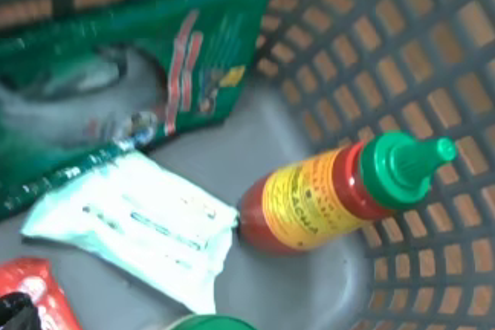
<question>Imagine wiping the image blank with a sideways stroke beginning at the left border. Does the basket located at (x=452, y=28) vanish ahead of the centre point?</question>
<answer>no</answer>
<question>If this photo were mirrored left to right, would the part of the basket located at (x=452, y=28) end up on the left half?</question>
<answer>yes</answer>
